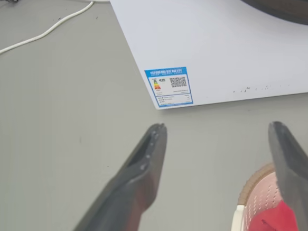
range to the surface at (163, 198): 471mm.
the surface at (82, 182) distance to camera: 539mm.
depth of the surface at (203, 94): 489mm.
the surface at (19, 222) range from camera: 530mm.
